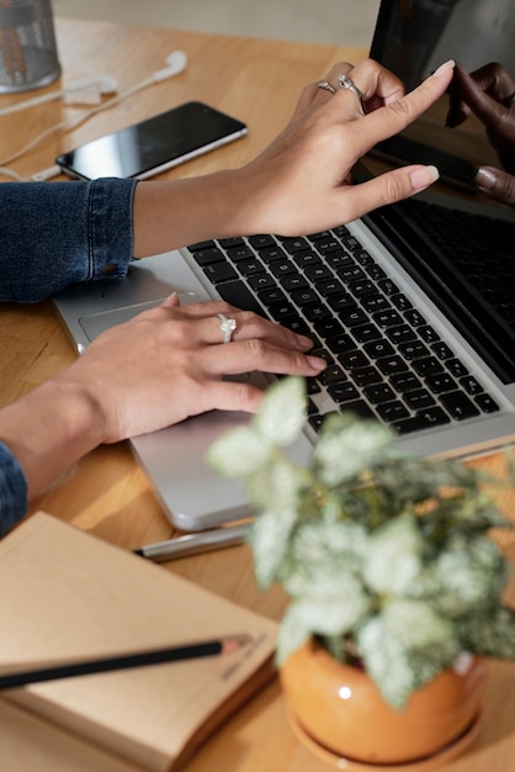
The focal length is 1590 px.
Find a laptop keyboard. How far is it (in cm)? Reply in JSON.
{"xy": [349, 327], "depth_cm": 101.7}
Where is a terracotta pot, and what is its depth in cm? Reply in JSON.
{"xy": [371, 718], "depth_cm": 73.0}
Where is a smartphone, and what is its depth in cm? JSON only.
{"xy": [154, 144], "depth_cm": 122.6}
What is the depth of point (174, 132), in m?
1.24
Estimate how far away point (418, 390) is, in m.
0.96
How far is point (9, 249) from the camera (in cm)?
106.3
